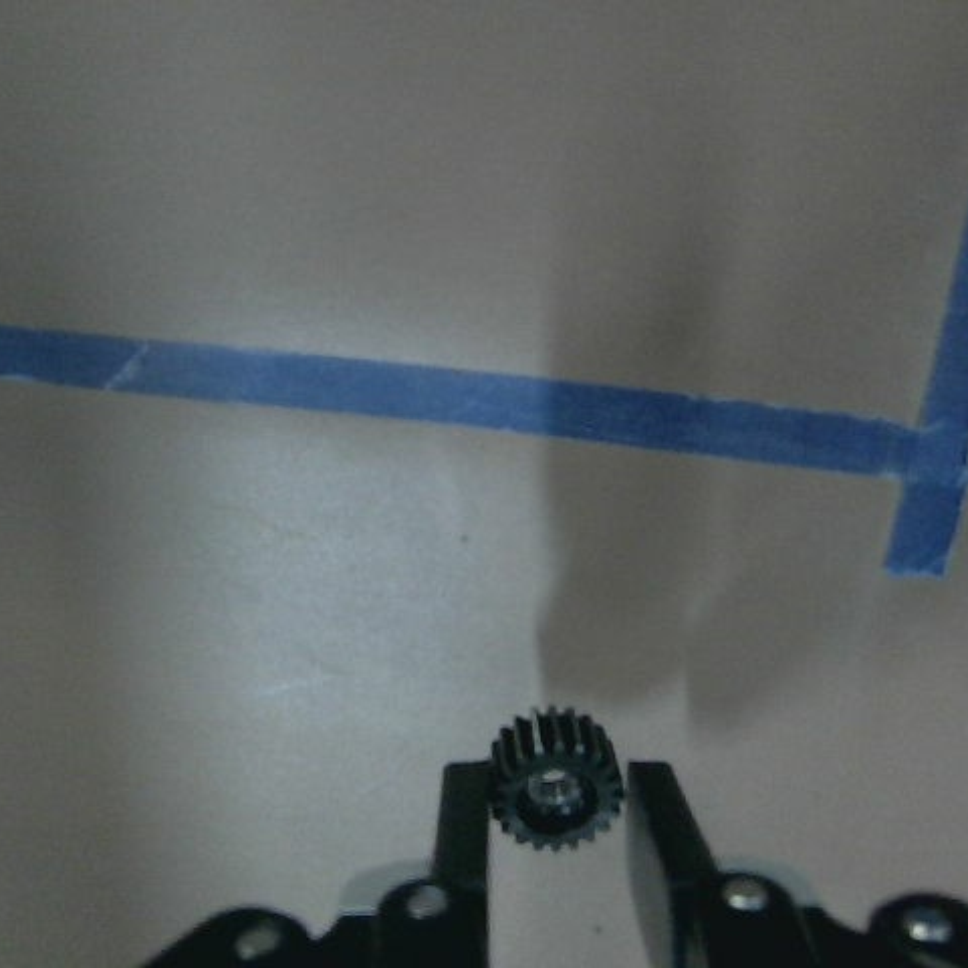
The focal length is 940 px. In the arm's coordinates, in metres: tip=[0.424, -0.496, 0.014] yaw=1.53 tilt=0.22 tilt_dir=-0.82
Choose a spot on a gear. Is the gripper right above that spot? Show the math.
Gear: at (557, 781)
Spot straight below the gripper: (557, 821)
Offset right in the image ≈ 0.000 m
Offset up in the image ≈ 0.008 m
Image right, in the arm's axes = (cos(yaw), sin(yaw)) = (cos(1.53), sin(1.53)) = (0.041, 0.999)
Image up, in the arm's axes = (-sin(yaw), cos(yaw)) = (-0.999, 0.041)
Move = offset right * image right + offset up * image up = 0.000 * (0.041, 0.999) + 0.008 * (-0.999, 0.041) = (-0.008, 0.000) m
Goal = tip + move = (0.424, -0.496) + (-0.008, 0.000) = (0.416, -0.496) m
Distance to move = sqrt((-0.008)^2 + 0.000^2) = 0.008 m
Lined up (within 0.02 m)? 0.008 < 0.02, so yes
